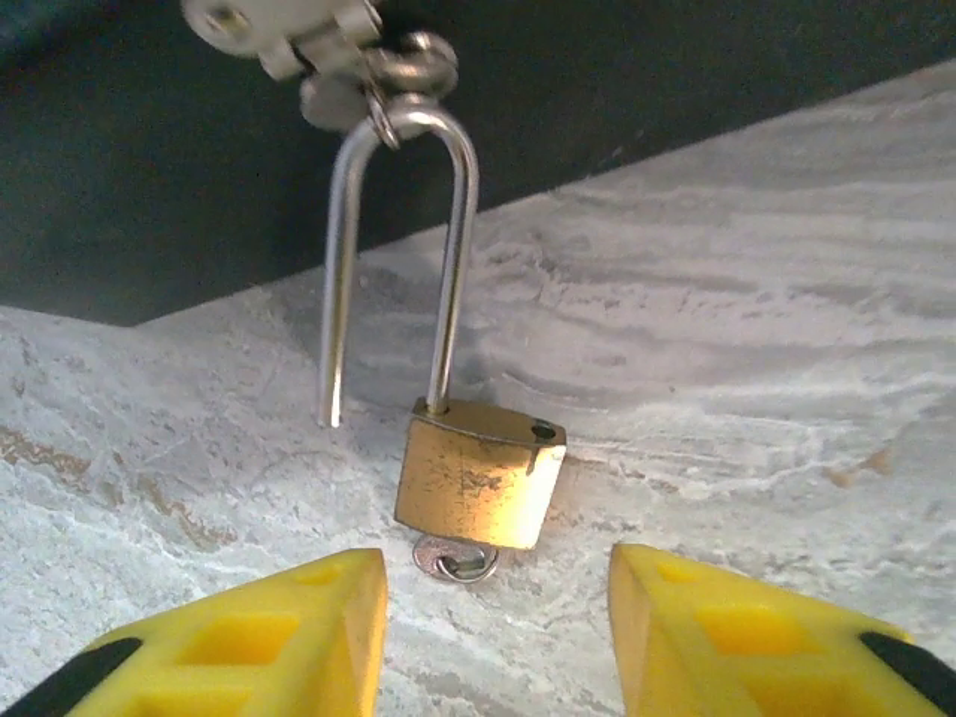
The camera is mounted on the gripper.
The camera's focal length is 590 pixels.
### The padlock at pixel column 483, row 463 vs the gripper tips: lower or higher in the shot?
higher

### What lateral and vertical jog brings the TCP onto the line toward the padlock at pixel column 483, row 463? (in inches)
0.1 left and 0.3 up

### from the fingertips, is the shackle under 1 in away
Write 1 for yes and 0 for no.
0

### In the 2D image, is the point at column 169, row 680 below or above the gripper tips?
below

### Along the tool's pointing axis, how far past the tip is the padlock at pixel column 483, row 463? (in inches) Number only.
0.8

